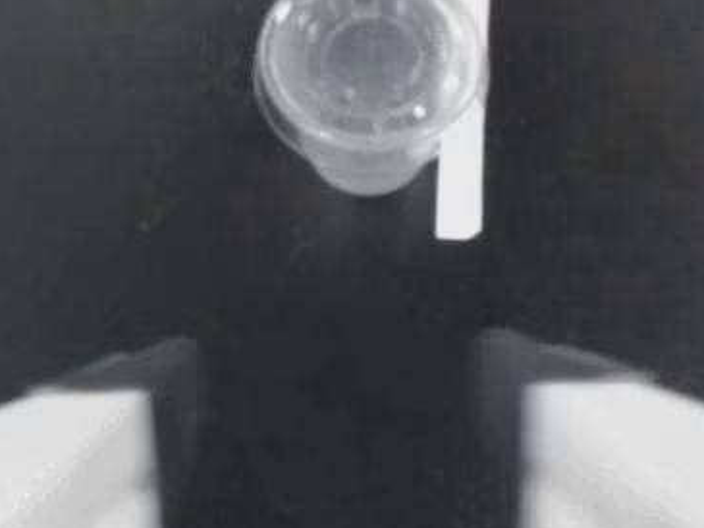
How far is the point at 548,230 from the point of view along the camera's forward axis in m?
0.258

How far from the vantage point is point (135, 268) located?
254mm

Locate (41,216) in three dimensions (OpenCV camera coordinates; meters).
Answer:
(-0.065, -0.010, 0.259)

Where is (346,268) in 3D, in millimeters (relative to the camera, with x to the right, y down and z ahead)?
(-1, 1, 254)

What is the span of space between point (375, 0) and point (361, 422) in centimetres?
8.3

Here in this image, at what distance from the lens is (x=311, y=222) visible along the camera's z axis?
0.258m

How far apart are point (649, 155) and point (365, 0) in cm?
7.1

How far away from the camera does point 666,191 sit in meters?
0.262

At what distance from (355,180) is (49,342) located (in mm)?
70

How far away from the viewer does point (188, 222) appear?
10.16 inches

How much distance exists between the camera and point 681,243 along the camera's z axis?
25.6cm

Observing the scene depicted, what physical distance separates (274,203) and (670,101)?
3.54 inches

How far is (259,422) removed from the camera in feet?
0.786

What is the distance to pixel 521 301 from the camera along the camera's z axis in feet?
0.822

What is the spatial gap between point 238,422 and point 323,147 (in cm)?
5.6

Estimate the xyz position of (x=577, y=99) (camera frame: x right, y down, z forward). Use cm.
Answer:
(5.0, -3.6, 27.1)

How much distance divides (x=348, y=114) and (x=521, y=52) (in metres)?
0.062

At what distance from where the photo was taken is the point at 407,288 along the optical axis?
252 millimetres
